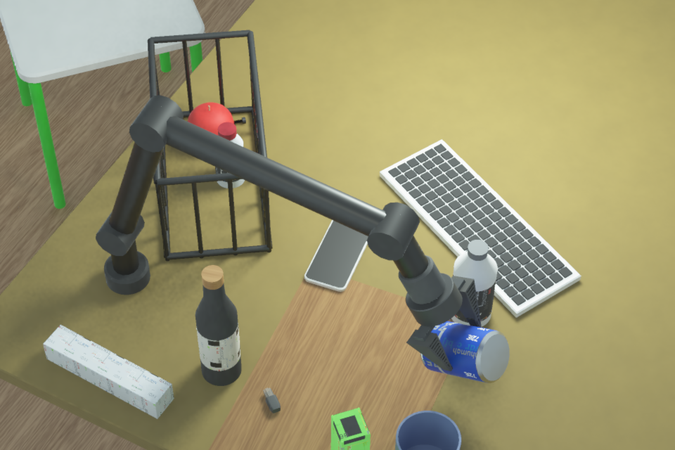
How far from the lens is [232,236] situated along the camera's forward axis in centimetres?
231.2

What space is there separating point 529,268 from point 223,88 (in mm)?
610

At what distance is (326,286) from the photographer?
90.54 inches

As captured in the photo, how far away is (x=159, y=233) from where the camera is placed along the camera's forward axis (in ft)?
7.79

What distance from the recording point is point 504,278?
2.30 metres

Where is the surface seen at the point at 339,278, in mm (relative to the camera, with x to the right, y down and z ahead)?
(4, 83, 2306)

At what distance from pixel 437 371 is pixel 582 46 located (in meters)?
0.83

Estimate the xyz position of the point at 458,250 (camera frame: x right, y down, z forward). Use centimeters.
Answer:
(19.1, 4.1, 233.7)

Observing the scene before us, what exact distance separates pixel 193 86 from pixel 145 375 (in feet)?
2.12

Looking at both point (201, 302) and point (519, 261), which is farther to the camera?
point (519, 261)

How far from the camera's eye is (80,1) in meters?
3.46

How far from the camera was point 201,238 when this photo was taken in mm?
2307

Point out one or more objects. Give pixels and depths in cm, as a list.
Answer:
- phone [337, 257]: 233.3 cm
- can [472, 351]: 203.5 cm

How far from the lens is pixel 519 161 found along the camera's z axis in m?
2.48

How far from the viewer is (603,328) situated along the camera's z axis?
2256 mm

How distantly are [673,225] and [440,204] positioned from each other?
1.244 feet

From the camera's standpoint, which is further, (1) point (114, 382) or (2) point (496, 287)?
(2) point (496, 287)

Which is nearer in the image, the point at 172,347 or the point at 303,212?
the point at 172,347
